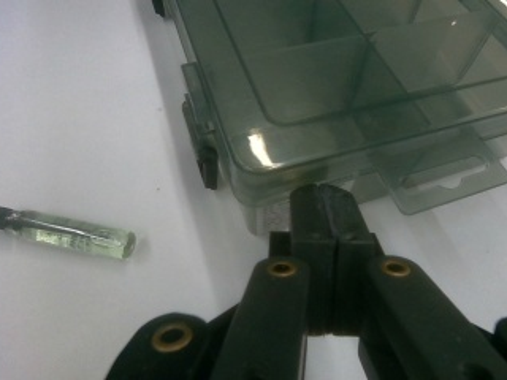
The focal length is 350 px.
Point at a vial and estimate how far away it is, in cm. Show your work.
Pixel: (62, 233)
Edge pixels: (56, 246), (62, 217)
Size in the image = √((62 - 56)² + (246 - 217)²) = 30 px
Physical size ≈ 1.1 cm
Depth = focal length × physical size / size in the image = 350 × 1.1 / 30 = 12.8 cm
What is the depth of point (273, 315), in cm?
5.8
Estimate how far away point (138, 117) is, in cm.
15.8
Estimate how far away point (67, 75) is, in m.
0.17
